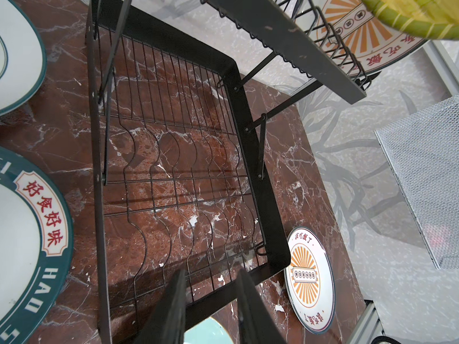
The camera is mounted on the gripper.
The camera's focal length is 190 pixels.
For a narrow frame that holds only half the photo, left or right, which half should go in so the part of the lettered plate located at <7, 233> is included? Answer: left
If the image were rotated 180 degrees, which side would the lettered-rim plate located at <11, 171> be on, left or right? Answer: right
